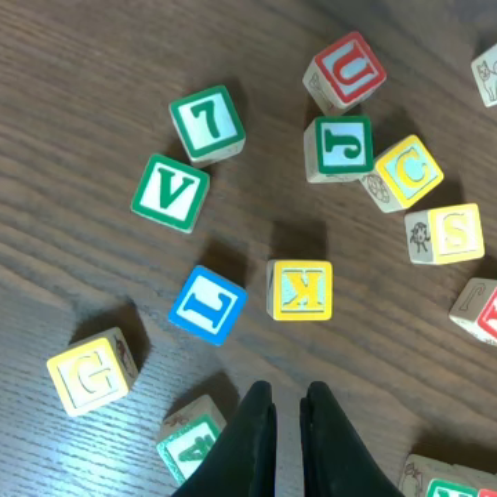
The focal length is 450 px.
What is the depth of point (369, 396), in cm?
26.5
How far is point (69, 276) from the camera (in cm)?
23.8
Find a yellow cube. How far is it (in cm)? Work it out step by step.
Position in the image: (298, 278)
Edge pixels: (268, 289), (332, 289)
Span in the image = 332 − 268 = 64 px
Physical span ≈ 3.3 cm
Distance = focal length × physical span / span in the image = 450 × 3.3 / 64 = 23.2 cm
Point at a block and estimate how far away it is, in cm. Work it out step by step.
Position in the image: (93, 372)
Edge pixels: (80, 341), (107, 403)
Span in the image = √((107 − 80)² + (403 − 341)²) = 68 px
Physical span ≈ 3.2 cm
Distance = focal length × physical span / span in the image = 450 × 3.2 / 68 = 21.2 cm
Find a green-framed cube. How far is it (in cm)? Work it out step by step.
Position in the image: (173, 188)
Edge pixels: (141, 181), (200, 205)
Span in the image = √((200 − 141)² + (205 − 181)²) = 64 px
Physical span ≈ 3.0 cm
Distance = focal length × physical span / span in the image = 450 × 3.0 / 64 = 21.1 cm
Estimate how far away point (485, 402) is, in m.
0.277
